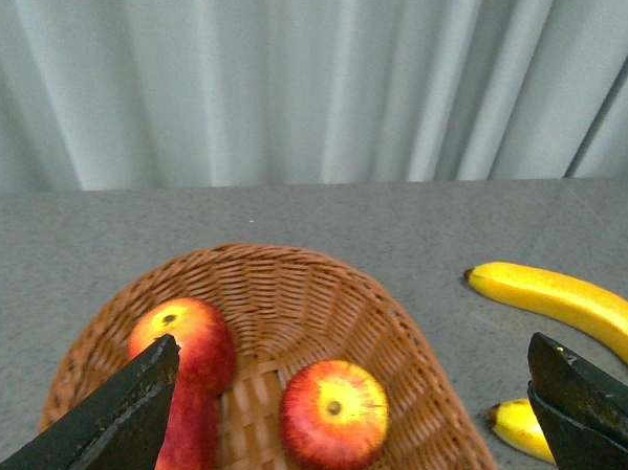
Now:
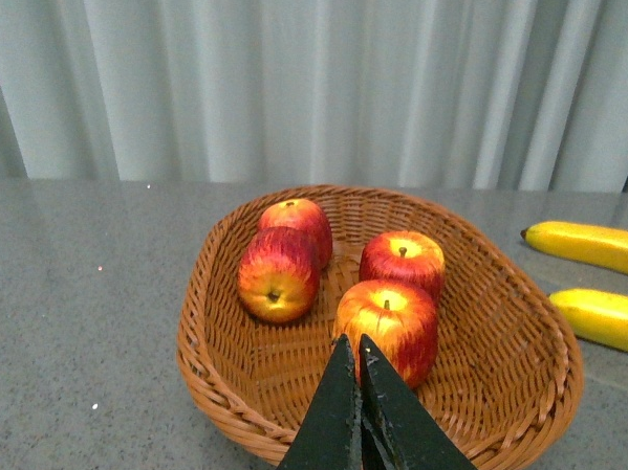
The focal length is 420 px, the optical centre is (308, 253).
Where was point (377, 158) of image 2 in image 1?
[296, 151]
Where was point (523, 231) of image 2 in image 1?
[466, 273]
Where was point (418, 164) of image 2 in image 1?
[345, 159]
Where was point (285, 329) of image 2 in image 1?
out of view
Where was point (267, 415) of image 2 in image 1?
out of view
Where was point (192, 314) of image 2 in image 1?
out of view
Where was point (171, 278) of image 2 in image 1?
[22, 407]
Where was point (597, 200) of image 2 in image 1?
[539, 195]
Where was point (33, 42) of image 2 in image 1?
out of view
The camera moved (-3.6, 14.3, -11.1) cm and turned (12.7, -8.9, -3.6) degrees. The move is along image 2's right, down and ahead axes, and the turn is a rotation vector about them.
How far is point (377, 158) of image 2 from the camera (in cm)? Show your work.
In image 1: (296, 151)
Lens distortion: small
With the camera's turn undone = (296, 151) rotated by (-12.7, 8.9, 3.6) degrees = (365, 247)
Parallax in y = 247 − 158 = 89 px
Pixels from centre = 247 − 253 = -6 px
Depth = (focal length × move down − pixels from centre × move ahead) / parallax = (420 × 14.3 − (-6) × (-11.1)) / 89 = (6006 − 66.6) / 89 = 5939.4 / 89 = 66.7 cm
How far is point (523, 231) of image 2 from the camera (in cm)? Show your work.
In image 1: (466, 273)
Lens distortion: small
With the camera's turn undone = (466, 273) rotated by (-12.7, 8.9, 3.6) degrees = (550, 388)
Parallax in y = 388 − 231 = 157 px
Pixels from centre = 388 − 253 = 135 px
Depth = (focal length × move down − pixels from centre × move ahead) / parallax = (420 × 14.3 − 135 × (-11.1)) / 157 = (6006 − (-1498.5)) / 157 = 7504.5 / 157 = 47.8 cm
